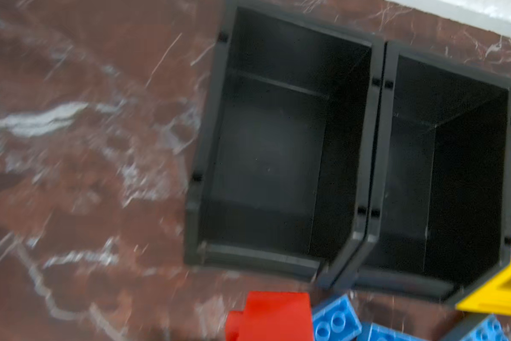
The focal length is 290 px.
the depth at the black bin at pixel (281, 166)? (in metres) 0.267
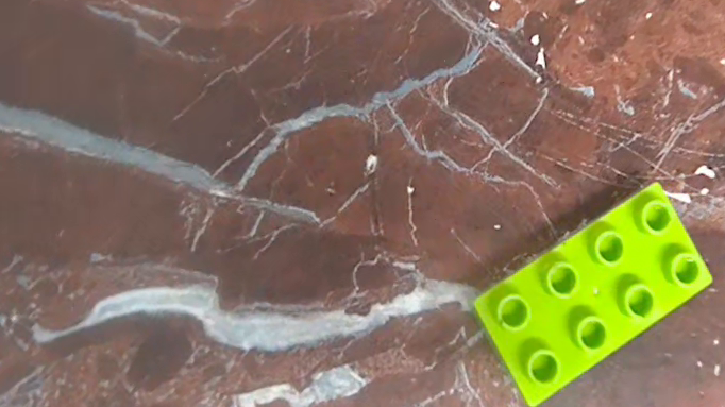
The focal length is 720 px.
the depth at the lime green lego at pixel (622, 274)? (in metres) 0.201
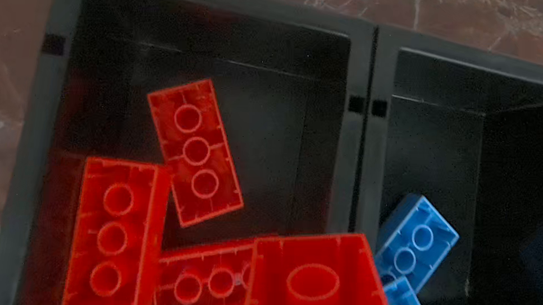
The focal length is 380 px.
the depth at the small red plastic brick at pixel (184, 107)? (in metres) 0.190
